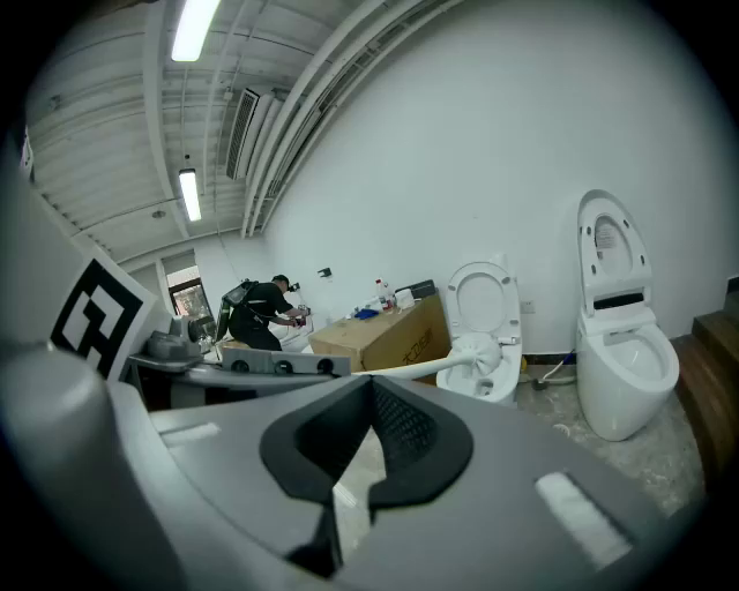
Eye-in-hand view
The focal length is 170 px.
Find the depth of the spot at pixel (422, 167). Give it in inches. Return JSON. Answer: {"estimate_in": 39.5}
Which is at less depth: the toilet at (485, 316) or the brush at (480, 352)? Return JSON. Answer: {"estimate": "brush"}
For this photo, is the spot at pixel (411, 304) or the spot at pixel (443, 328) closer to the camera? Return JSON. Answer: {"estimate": "spot at pixel (411, 304)"}
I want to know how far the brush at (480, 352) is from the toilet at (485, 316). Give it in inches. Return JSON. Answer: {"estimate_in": 26.3}
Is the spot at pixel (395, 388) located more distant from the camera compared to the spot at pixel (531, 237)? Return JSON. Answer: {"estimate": false}
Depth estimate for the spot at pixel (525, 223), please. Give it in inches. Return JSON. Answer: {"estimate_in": 28.8}
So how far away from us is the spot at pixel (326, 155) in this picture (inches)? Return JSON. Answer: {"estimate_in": 59.4}
